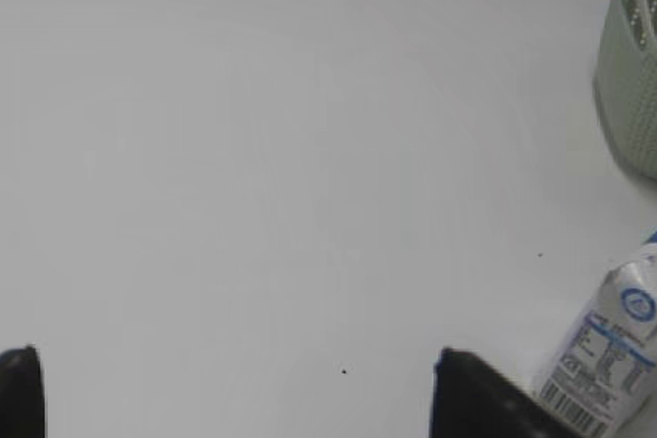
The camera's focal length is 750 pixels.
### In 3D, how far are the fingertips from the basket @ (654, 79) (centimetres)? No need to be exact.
44 centimeters

